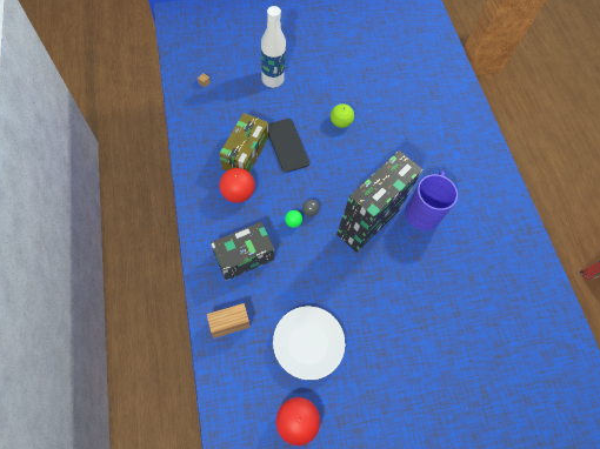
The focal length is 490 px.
Is the point at (467, 102) or is the box located at (378, 200) the farther one from the camera? Answer in a sentence.

In this photo, of the point at (467, 102) and the box located at (378, 200), the more distant one is the point at (467, 102).

closest to cam between the mug located at (433, 195) and the block located at (228, 320)? Answer in a sentence.

Comparing the mug located at (433, 195) with the block located at (228, 320), the nearer to the camera is the block.

Between the point at (428, 180) and the point at (286, 437), which is nearer the lens? Answer in a sentence.

In the comparison between the point at (286, 437) and the point at (428, 180), the closer to the camera is the point at (286, 437).

Report the depth value at the point at (173, 281). Answer in a sentence.

The point at (173, 281) appears at a camera distance of 176.6 cm.

Estimate the camera's range to the point at (327, 25). Answer in a sentence.

From the lens, the point at (327, 25) is about 140.2 cm away.

What's the distance between the block located at (228, 320) and the mug located at (433, 195)? Answer in a sentence.

The mug located at (433, 195) lies at a distance from the block located at (228, 320) of about 55.5 cm.

